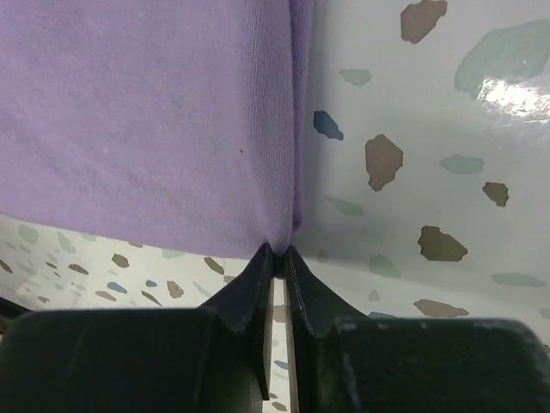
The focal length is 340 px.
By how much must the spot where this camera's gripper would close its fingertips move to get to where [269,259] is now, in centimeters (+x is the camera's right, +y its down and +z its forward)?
(-0.3, 0.0, -2.4)

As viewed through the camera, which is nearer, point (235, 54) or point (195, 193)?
point (235, 54)

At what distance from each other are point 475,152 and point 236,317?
0.264ft

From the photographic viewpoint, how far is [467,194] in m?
0.106

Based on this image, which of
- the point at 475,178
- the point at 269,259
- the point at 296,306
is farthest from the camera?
the point at 269,259

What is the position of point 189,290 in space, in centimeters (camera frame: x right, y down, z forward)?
(-5.7, 4.9, 21.0)

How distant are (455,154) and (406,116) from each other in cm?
1.9

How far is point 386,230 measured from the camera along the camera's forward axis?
127 mm

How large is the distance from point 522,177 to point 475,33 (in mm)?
44

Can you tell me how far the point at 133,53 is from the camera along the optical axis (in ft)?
0.351

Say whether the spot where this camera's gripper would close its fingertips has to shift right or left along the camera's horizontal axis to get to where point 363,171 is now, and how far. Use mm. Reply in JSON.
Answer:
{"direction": "right", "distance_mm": 29}

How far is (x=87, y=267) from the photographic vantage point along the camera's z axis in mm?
239

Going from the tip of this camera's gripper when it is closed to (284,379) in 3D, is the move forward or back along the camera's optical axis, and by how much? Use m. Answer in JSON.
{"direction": "forward", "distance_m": 0.097}

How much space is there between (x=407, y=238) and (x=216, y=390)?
0.350ft

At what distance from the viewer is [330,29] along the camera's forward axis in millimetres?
89

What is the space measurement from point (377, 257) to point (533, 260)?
0.172 ft

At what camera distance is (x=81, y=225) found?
0.175 metres

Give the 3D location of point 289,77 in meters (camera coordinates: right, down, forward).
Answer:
(0.002, -0.038, 0.096)

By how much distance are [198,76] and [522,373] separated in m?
0.106

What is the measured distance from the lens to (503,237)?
11.2 cm

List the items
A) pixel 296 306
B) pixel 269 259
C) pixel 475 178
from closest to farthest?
pixel 296 306
pixel 475 178
pixel 269 259

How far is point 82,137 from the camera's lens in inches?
5.33

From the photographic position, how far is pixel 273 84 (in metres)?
0.097

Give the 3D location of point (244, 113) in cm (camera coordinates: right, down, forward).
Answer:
(-1.2, -3.0, 10.4)

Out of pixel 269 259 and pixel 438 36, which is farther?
pixel 269 259

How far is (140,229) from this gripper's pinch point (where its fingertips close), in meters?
0.069

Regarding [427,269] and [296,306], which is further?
[427,269]
